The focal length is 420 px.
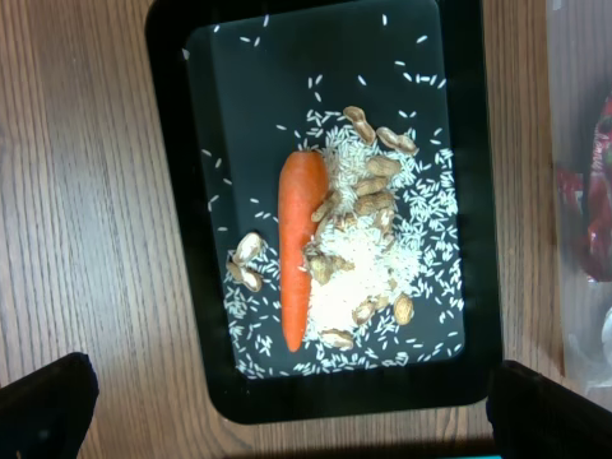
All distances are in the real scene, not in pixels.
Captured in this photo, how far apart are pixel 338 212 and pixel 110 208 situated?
0.530 feet

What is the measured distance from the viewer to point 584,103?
0.270 m

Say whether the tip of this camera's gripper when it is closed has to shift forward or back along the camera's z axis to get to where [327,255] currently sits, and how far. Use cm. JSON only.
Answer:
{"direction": "forward", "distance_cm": 17.0}

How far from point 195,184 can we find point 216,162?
2.0 cm

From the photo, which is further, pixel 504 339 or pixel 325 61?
pixel 504 339

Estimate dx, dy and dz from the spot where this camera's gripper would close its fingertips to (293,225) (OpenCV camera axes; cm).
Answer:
(-0.4, -3.7, 16.6)

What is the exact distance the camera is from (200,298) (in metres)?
0.288

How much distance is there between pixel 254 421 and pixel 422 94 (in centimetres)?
25.6

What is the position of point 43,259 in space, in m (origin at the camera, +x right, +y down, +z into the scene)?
(-0.192, 0.022, 0.296)

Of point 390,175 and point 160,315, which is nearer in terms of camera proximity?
point 390,175

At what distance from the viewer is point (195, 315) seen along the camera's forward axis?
0.942 feet

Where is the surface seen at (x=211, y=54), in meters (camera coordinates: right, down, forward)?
(-0.063, -0.115, 0.270)

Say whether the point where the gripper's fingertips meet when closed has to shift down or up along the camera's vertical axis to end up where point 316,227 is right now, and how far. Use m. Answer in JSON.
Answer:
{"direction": "up", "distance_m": 0.035}

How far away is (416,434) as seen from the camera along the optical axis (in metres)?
0.310

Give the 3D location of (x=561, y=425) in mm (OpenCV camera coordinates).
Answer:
(44, 34, 72)

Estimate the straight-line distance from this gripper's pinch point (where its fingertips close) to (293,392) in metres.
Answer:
0.224

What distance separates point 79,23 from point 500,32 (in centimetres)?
27.5

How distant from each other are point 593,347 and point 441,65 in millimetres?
218

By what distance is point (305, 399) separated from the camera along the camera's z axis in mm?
301

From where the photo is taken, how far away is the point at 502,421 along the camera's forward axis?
9.1cm

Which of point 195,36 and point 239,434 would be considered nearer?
point 195,36

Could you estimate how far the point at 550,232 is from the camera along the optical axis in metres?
0.285

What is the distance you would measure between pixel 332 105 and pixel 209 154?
0.088 m

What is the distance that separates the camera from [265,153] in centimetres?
27.9

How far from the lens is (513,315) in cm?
29.4
